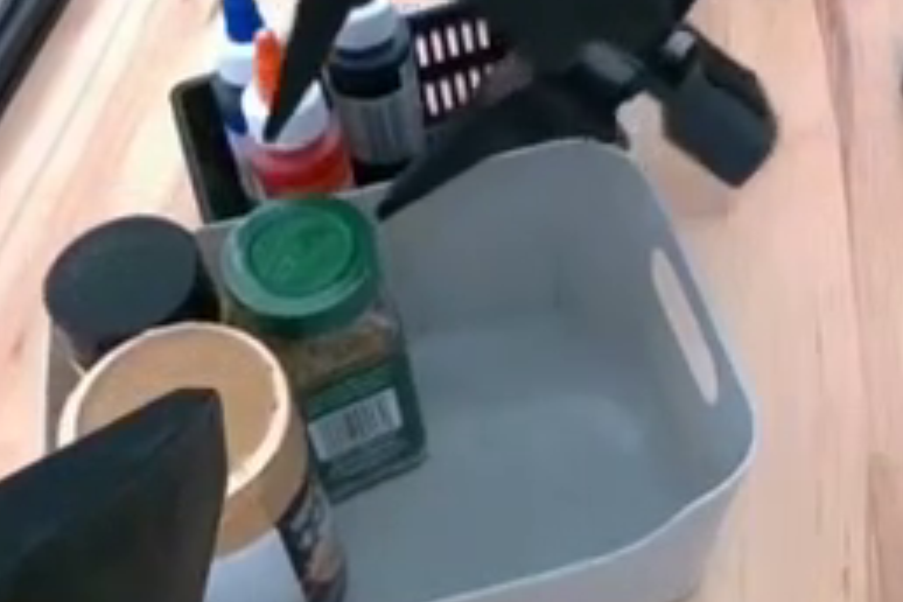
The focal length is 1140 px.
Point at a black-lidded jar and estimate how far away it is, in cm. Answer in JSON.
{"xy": [131, 281], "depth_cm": 30.7}
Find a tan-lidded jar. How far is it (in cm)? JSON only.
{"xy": [278, 558], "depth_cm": 29.9}
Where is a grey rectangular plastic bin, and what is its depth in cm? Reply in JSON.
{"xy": [540, 537], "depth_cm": 37.2}
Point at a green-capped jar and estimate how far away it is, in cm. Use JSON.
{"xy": [302, 271], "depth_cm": 31.5}
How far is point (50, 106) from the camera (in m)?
0.54
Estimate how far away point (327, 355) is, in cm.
32.3
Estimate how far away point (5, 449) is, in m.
0.41
